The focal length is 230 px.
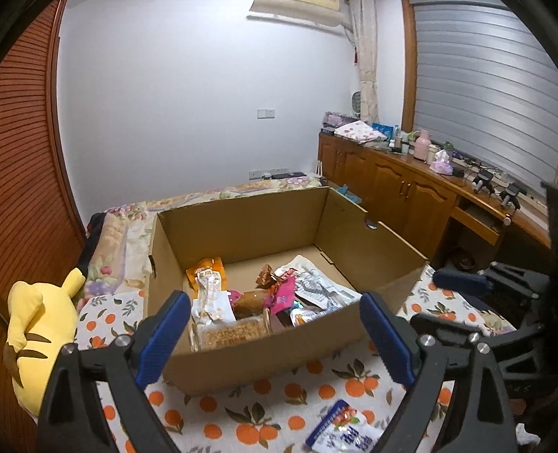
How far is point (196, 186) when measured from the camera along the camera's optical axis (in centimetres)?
201.9

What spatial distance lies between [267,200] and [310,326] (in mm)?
242

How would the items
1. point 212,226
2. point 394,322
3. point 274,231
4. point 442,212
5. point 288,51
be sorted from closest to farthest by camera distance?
point 394,322, point 212,226, point 274,231, point 442,212, point 288,51

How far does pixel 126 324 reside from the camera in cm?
26.2

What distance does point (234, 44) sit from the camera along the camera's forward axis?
144.6 cm

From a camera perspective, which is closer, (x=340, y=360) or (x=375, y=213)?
(x=340, y=360)

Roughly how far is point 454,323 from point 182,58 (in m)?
2.131

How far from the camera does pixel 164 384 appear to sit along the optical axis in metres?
0.198

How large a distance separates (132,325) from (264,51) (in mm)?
2178

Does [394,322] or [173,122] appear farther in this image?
[173,122]

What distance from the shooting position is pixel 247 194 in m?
1.315

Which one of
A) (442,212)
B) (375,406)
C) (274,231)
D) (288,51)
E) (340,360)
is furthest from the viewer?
(288,51)

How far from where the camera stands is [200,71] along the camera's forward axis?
4.854 ft

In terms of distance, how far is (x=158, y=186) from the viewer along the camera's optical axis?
72.93 inches

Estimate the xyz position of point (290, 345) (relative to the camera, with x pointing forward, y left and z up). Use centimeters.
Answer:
(18.1, -1.1, -10.7)

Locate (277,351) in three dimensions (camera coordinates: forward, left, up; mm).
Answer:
(179, 1, -112)

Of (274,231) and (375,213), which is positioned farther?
(375,213)

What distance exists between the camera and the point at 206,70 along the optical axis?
1.496 metres

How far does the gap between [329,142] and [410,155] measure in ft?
2.724

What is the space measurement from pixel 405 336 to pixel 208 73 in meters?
2.082

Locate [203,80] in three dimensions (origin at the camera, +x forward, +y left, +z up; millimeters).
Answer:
(1540, 636, 1246)

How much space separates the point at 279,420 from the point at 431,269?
40.1cm

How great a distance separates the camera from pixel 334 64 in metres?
1.845
